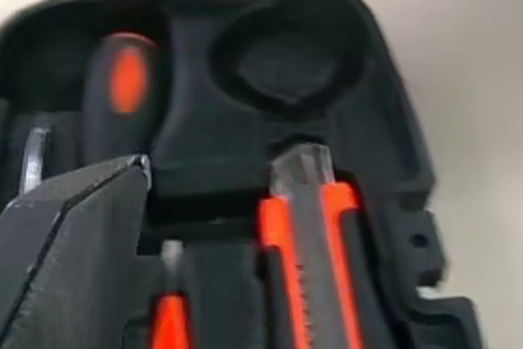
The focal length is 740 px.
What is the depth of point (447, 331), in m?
0.194
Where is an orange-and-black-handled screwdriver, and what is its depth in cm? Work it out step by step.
Pixel: (126, 84)
Edges: (84, 95), (162, 103)
Span in pixels = √((162 - 84)² + (103 - 95)²) = 78 px
Real span ≈ 2.6 cm
Depth = focal length · real span / span in pixels = 740 · 2.6 / 78 = 24.7 cm
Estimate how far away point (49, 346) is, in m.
0.069
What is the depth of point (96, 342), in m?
0.082
